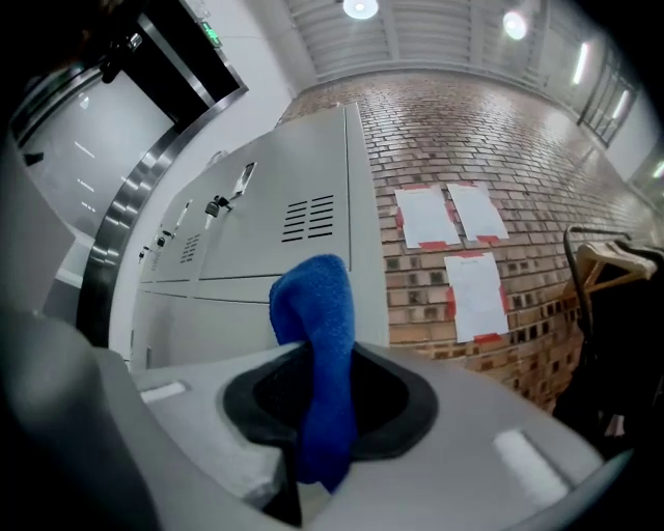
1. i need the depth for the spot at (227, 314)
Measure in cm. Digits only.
18.2
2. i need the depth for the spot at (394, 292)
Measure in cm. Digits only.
53.4
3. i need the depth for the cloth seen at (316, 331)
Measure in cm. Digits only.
9.8
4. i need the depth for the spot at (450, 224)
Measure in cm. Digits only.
55.0
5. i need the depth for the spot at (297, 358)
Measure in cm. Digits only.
7.9
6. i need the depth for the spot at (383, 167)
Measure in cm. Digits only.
75.9
